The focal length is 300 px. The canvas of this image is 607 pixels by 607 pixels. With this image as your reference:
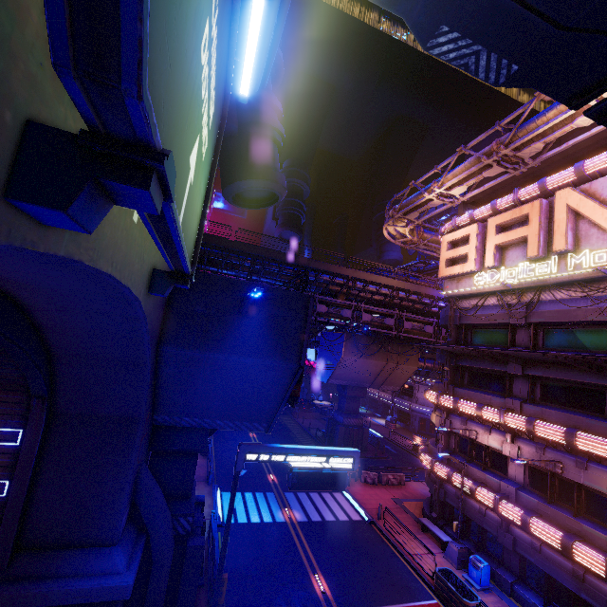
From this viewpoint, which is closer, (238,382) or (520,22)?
(520,22)

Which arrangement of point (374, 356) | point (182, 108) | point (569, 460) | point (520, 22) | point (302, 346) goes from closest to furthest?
point (182, 108)
point (520, 22)
point (302, 346)
point (569, 460)
point (374, 356)

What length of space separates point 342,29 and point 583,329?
73.5 meters

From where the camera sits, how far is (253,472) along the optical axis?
87.4 ft

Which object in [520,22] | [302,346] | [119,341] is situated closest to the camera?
[520,22]

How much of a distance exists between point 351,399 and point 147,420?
30045 millimetres

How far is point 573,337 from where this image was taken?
53.2 ft

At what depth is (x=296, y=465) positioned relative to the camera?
12.5 metres

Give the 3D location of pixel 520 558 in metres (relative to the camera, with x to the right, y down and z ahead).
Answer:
(11.75, 13.81, 16.45)

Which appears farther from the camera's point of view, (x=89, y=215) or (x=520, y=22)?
(x=520, y=22)

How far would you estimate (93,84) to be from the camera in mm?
1635

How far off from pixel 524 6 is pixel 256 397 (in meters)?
12.2

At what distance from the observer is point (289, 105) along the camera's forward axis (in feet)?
226

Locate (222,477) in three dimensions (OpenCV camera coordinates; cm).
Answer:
(-665, 1426, 2488)

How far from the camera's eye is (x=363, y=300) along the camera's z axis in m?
31.5

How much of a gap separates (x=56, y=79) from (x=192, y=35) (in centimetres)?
168

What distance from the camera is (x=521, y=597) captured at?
15633 mm

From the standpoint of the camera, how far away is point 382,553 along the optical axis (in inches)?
723

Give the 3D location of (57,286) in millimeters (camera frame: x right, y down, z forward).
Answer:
(-4495, -303, 5543)

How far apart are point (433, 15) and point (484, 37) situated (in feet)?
2.42

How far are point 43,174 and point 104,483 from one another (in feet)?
35.4

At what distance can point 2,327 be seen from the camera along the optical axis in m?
6.20
